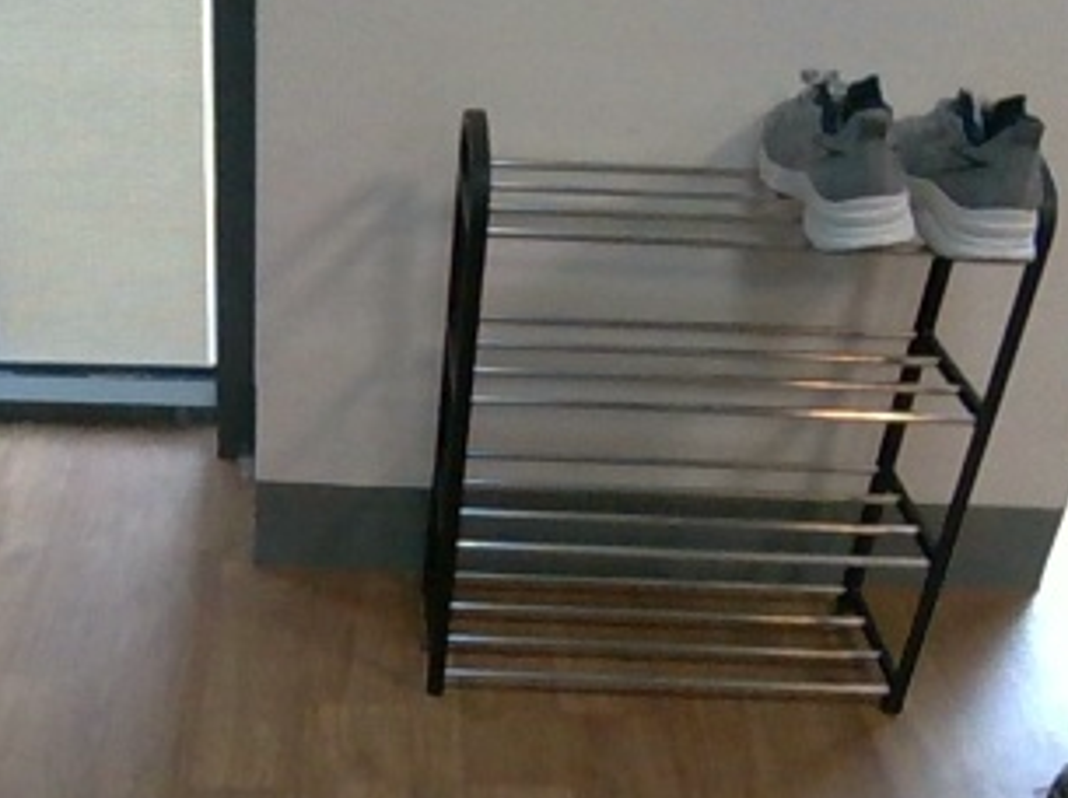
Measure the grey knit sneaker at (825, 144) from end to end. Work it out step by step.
Real size ~ 14.9 cm
Opposite edges: (811, 71), (847, 250)
Apparent size = sqrt((847 - 811)**2 + (250 - 71)**2) = 183 px
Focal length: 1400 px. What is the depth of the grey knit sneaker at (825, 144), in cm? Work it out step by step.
Depth = focal length * real size / apparent size = 1400 * 14.9 / 183 = 114.0 cm
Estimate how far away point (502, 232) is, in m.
1.246
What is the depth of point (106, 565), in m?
1.391
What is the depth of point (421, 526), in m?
1.394
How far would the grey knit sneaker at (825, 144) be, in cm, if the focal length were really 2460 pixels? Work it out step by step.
Depth = focal length * real size / apparent size = 2460 * 14.9 / 183 = 200.3 cm
